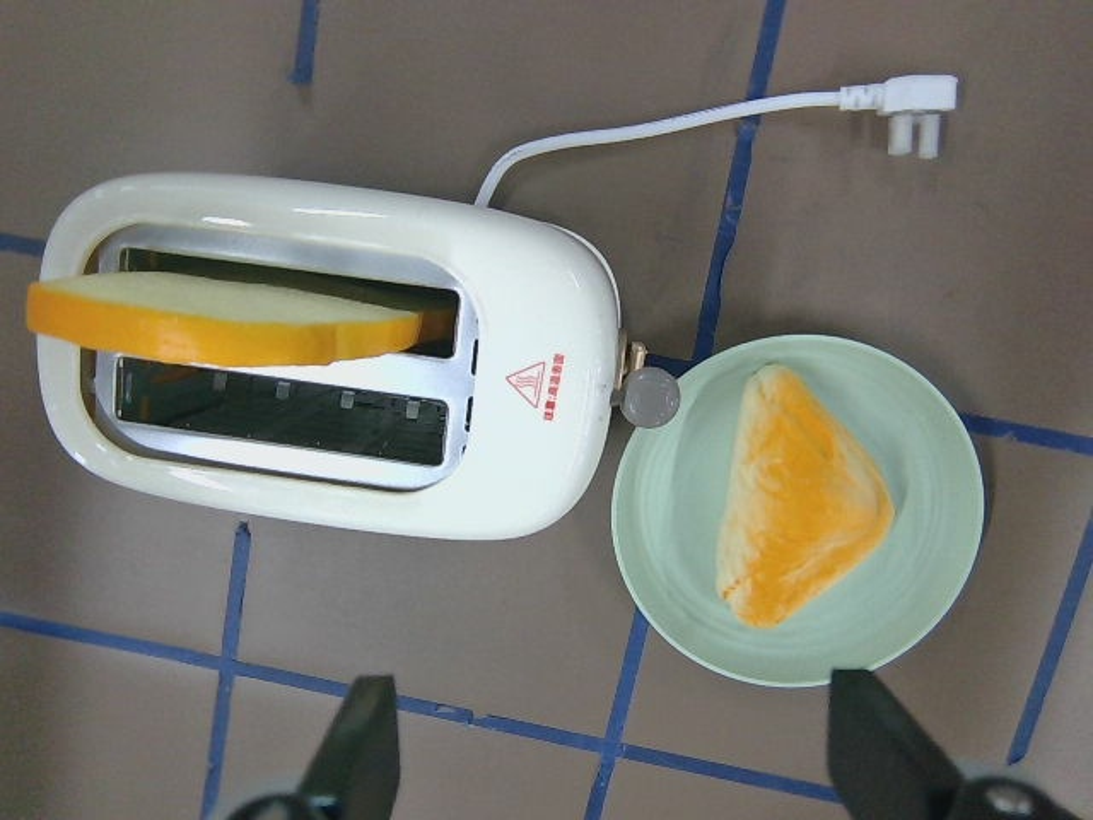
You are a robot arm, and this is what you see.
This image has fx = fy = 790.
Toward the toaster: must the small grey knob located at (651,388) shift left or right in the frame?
left

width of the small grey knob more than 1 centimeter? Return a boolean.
true

